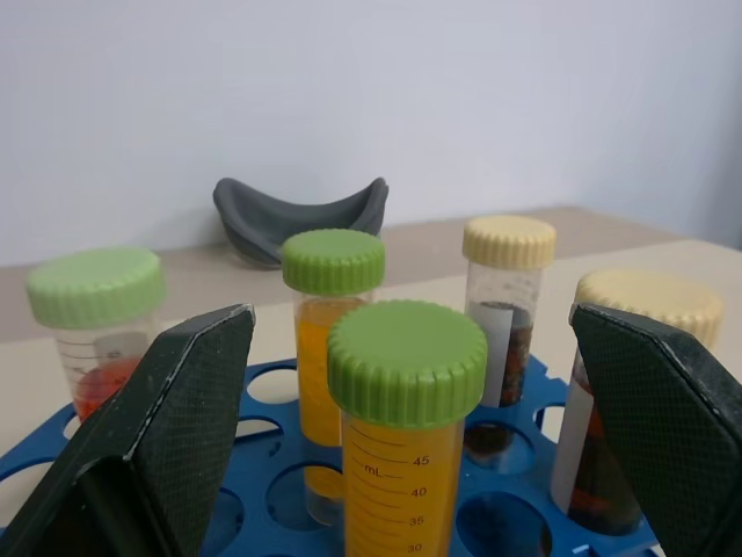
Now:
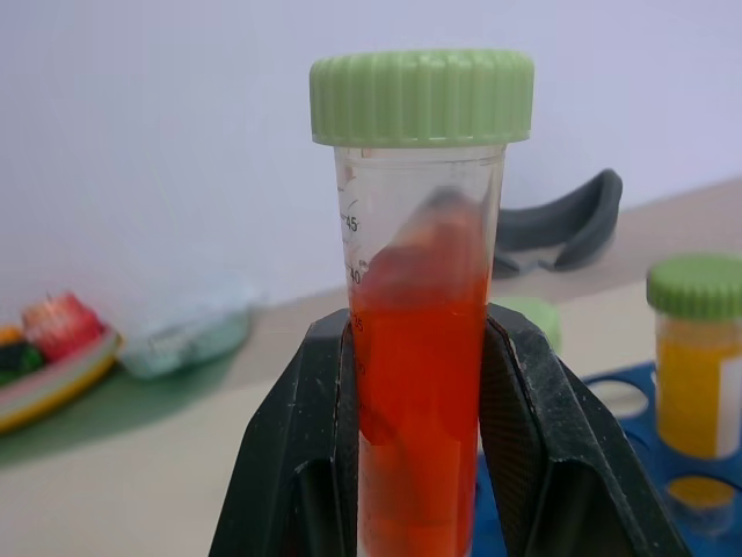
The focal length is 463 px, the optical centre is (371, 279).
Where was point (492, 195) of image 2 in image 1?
moved
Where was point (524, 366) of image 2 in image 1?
on the gripper
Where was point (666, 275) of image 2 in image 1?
[302, 246]
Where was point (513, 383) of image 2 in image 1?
on the gripper
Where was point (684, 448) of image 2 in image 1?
[316, 435]
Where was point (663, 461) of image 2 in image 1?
[293, 449]
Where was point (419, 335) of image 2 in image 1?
moved
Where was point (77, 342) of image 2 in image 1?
out of view
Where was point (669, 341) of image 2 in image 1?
[298, 318]
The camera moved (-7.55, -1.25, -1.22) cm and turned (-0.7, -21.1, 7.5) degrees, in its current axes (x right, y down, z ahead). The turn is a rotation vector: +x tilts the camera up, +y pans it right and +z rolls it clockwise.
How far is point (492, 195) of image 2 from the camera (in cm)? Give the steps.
Same point in image 1: it moved, so can't triangulate
Estimated depth ≈ 7.1 cm
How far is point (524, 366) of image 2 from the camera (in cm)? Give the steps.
Same point in image 1: it moves with the camera, so can't triangulate
Estimated depth ≈ 6.7 cm
